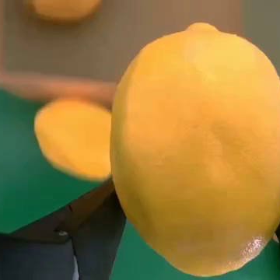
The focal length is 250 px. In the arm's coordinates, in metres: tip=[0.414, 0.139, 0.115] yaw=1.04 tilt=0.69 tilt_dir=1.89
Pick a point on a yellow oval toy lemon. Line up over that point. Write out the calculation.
Yellow oval toy lemon: at (203, 148)
Going straight down, the gripper lands at: (190, 186)
Offset right in the image ≈ -0.018 m (as if seen from straight overhead; perspective puts the point's pixel right of the landing spot)
Offset up in the image ≈ 0.011 m
Image right, in the arm's axes = (cos(yaw), sin(yaw)) = (cos(1.04), sin(1.04)) = (0.506, 0.862)
Image up, in the arm's axes = (-sin(yaw), cos(yaw)) = (-0.862, 0.506)
Move = offset right × image right + offset up × image up = -0.018 × (0.506, 0.862) + 0.011 × (-0.862, 0.506) = (-0.019, -0.010) m
Goal = tip + move = (0.414, 0.139) + (-0.019, -0.010) = (0.395, 0.129) m
Distance to move = √((-0.019)² + (-0.010)²) = 0.021 m
Already lined up (within 0.02 m)? 0.021 ≥ 0.02, so no
